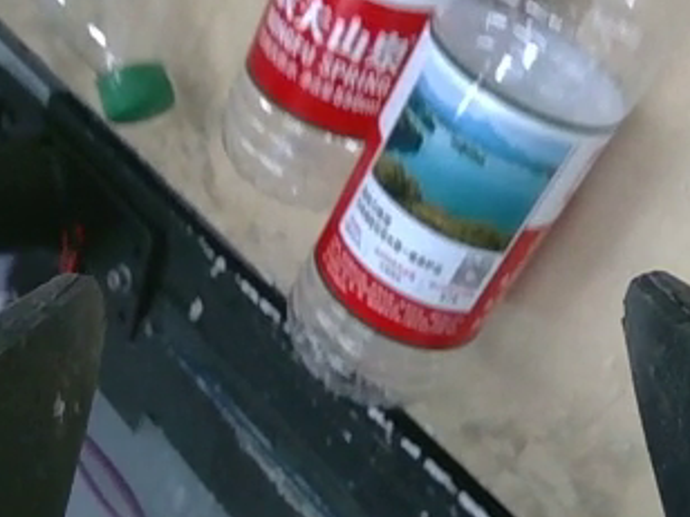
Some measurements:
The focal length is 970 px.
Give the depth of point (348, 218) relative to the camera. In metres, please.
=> 0.301 m or so.
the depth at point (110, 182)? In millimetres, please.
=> Estimated at 505 mm.
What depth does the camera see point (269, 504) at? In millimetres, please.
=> Maybe 449 mm.
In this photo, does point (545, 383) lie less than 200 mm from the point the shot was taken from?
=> Nope
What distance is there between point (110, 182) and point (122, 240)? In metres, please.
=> About 0.032 m apart.
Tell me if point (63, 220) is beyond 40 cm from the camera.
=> Yep
